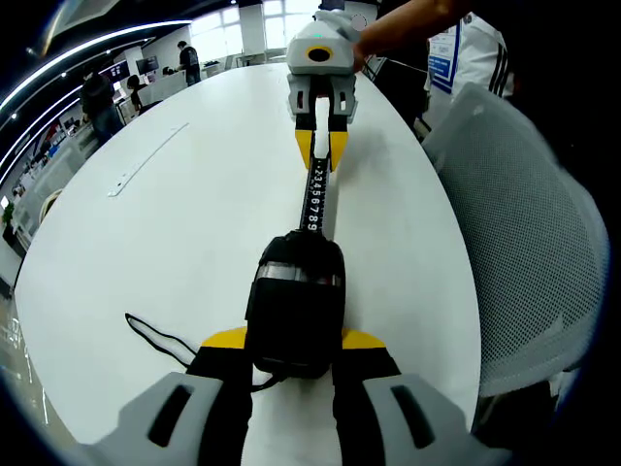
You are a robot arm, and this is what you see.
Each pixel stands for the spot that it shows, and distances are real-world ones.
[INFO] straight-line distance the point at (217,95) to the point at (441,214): 85 cm
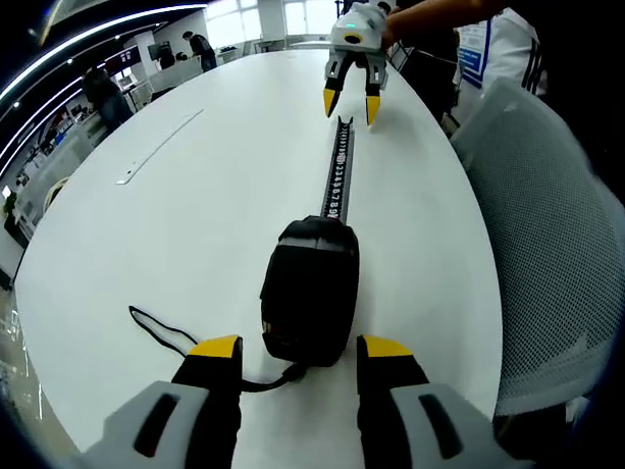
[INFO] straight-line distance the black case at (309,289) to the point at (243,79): 90 cm
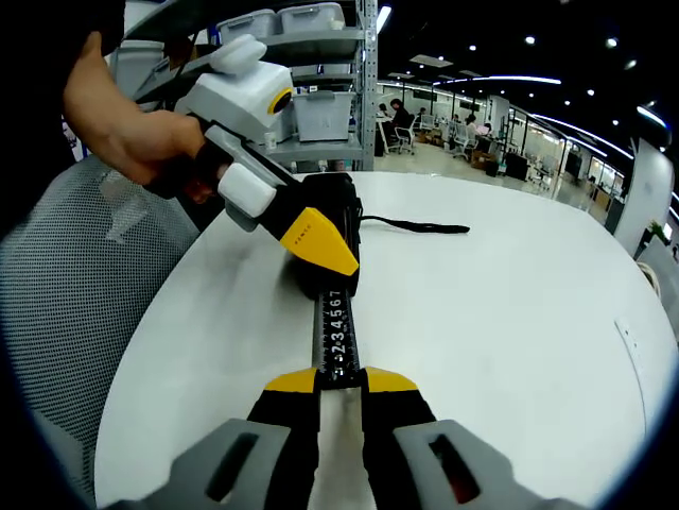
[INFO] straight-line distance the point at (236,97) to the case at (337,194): 12 cm
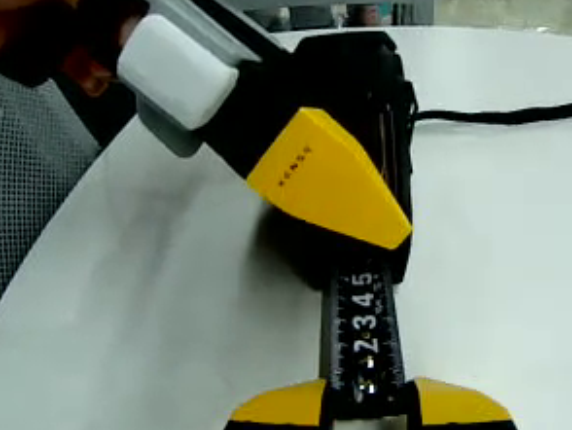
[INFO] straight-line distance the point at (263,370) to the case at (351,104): 10 cm
